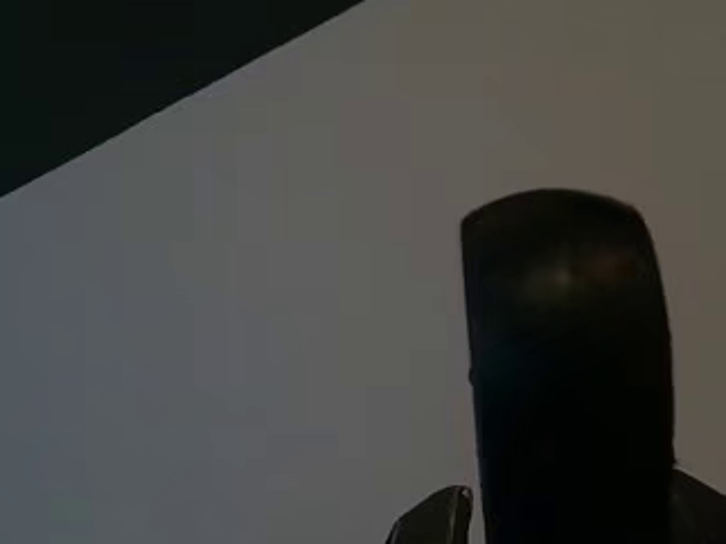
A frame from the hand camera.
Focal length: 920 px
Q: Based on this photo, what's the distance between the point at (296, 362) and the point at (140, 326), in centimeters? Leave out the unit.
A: 6.4
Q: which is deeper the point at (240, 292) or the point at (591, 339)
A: point at (240, 292)
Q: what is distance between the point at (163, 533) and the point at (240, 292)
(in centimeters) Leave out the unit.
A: 10.7
